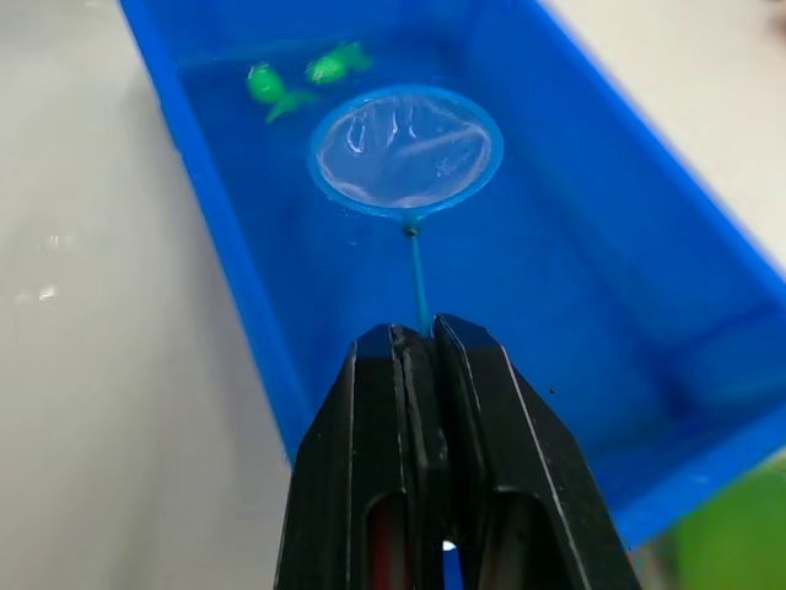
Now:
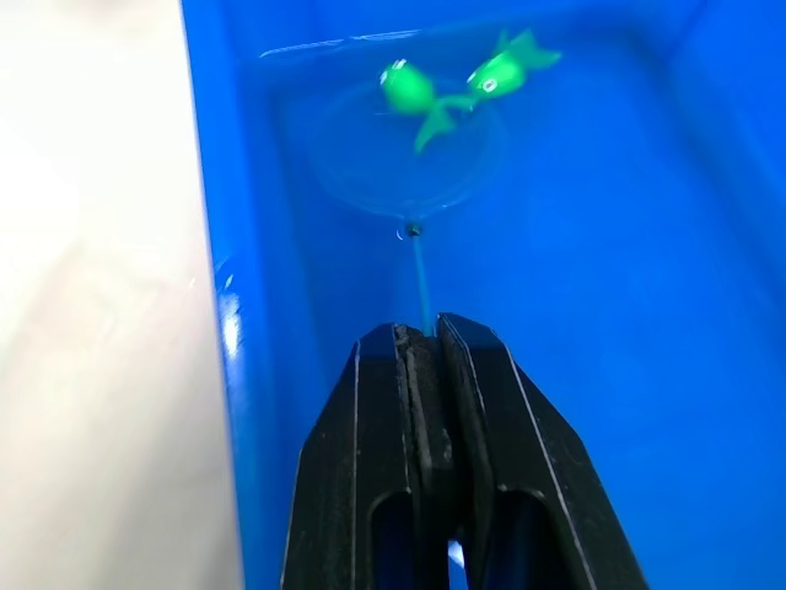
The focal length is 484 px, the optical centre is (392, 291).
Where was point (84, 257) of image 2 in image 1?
[33, 233]
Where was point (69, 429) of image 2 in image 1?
[48, 360]
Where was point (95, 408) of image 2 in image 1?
[67, 341]
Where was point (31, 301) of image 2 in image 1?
out of view
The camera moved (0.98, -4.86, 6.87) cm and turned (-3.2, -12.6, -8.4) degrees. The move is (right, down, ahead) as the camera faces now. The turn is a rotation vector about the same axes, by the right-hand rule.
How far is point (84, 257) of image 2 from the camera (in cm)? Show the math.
Same point in image 1: (33, 233)
Lens distortion: small
Corrected for the turn = (33, 233) rotated by (3.2, 12.6, 8.4) degrees = (186, 175)
Shift in x = 186 - 84 = 102 px
Pixels from centre = 186 - 392 = -206 px
Depth = (focal length * move right - pixels from centre * move ahead) / shift = (484 * 0.98 - (-206) * 6.87) / 102 = (474.32 - (-1415.22)) / 102 = 1889.54 / 102 = 18.5 cm
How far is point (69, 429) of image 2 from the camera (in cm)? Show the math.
Same point in image 1: (48, 360)
Lens distortion: small
Corrected for the turn = (48, 360) rotated by (3.2, 12.6, 8.4) degrees = (186, 289)
Shift in y = 289 - 429 = -140 px
Pixels from centre = 289 - 291 = -2 px
Depth = (focal length * move down - pixels from centre * move ahead) / shift = (484 * (-4.86) - (-2) * 6.87) / (-140) = (-2352.24 - (-13.74)) / (-140) = -2338.5 / (-140) = 16.7 cm
